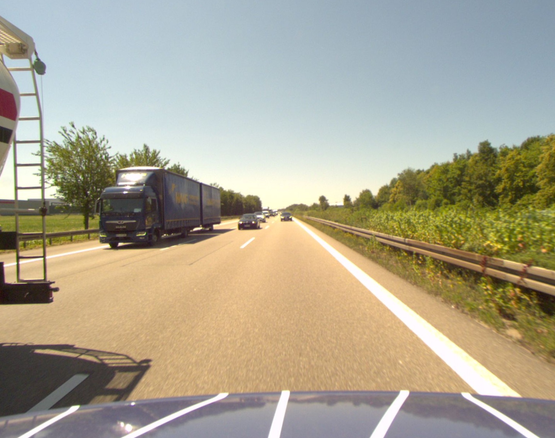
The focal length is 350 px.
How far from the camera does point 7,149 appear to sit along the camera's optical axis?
3548mm

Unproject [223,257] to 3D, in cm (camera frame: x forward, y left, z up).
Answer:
(1303, 198, -143)

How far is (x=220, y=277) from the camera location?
9.05 m

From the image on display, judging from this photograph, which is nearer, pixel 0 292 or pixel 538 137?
pixel 0 292

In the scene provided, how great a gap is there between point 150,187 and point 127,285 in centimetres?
1057

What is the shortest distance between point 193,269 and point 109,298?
3386 millimetres

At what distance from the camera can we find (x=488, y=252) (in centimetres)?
544

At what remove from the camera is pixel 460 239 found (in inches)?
269

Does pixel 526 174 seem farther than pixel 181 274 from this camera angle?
Yes

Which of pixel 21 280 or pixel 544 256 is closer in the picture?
pixel 21 280

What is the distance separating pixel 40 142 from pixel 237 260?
321 inches

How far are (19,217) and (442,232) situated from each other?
8.04 meters

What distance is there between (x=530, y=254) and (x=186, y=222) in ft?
65.4

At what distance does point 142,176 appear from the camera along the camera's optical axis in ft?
59.9

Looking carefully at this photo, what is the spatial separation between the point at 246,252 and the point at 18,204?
10.3 meters

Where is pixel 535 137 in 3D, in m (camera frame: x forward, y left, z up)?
(58.79, -44.11, 13.84)

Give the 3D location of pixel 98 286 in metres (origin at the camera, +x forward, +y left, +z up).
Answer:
(8.52, 4.26, -1.62)

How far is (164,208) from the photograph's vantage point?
1892cm

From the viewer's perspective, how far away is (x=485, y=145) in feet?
238

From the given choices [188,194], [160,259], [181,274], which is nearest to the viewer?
[181,274]

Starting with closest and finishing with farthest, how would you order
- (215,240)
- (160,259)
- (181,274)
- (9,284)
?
(9,284), (181,274), (160,259), (215,240)

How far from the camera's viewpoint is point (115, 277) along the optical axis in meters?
9.68

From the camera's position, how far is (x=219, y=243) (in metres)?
18.8
